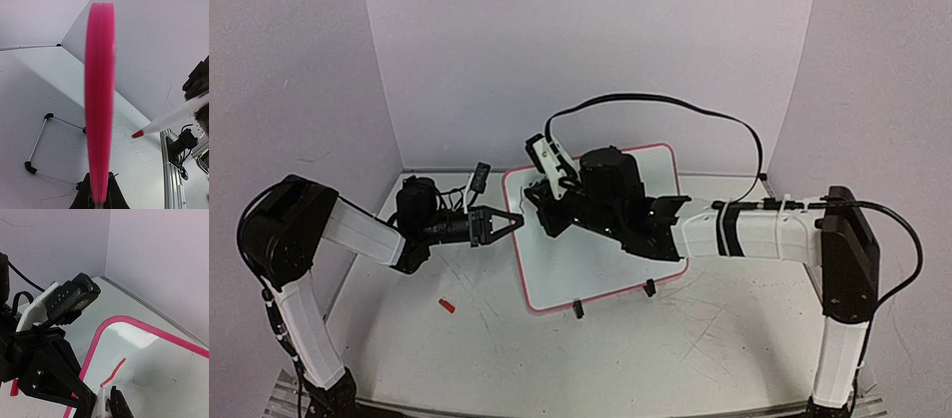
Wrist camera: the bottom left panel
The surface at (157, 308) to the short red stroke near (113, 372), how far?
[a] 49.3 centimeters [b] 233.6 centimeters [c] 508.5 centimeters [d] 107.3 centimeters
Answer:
a
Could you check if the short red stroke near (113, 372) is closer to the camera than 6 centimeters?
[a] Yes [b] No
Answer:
b
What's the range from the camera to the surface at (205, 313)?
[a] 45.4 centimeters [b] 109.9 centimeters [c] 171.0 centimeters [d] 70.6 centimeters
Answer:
a
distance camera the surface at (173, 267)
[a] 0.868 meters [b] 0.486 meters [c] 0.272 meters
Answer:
b
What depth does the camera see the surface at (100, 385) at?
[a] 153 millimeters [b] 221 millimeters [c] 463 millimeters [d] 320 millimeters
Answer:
a
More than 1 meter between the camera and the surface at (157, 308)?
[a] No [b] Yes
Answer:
a
